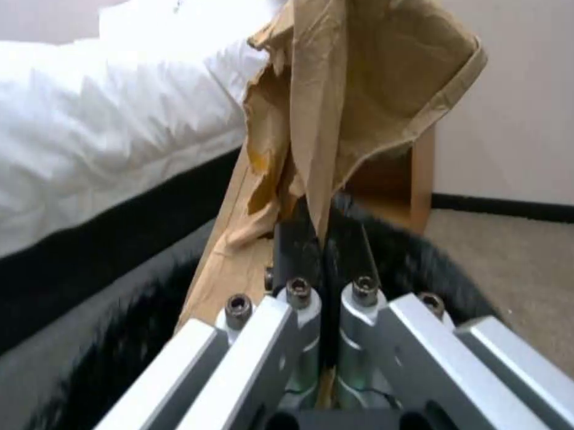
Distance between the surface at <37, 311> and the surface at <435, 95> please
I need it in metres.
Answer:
roughly 0.680 m
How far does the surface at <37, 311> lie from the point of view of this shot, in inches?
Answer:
The camera is 21.1 in from the surface at <37, 311>.
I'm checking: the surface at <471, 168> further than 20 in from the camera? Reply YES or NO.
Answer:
YES
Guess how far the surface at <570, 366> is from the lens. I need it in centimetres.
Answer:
Around 58.8 cm.
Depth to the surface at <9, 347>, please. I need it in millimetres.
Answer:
Depth: 508 mm.
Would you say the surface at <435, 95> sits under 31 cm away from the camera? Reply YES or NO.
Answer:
YES
